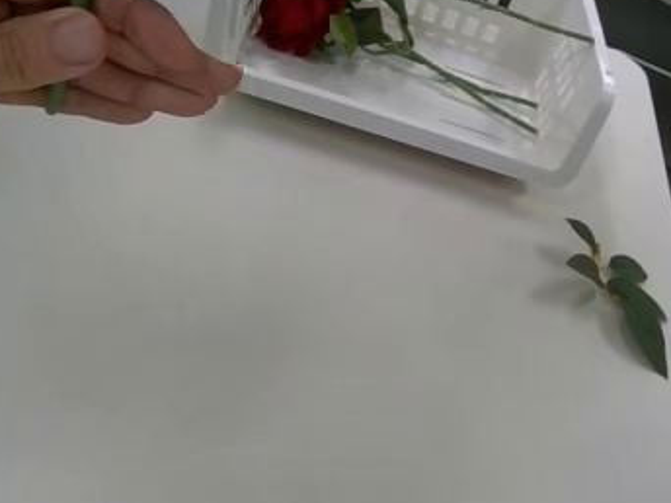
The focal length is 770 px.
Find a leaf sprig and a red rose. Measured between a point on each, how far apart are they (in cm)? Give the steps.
Leaf sprig: at (623, 279), depth ≈ 68.4 cm
Red rose: at (301, 24), depth ≈ 74.6 cm
Difference across the image ≈ 38.3 cm
Depth difference = 74.6 - 68.4 = 6.2 cm
Distance = √(difference across the image² + depth difference²) = √(38.3² + 6.2²) = 38.8 cm
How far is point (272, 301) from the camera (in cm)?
55.7
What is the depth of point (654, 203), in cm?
79.4
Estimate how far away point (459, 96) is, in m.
0.81
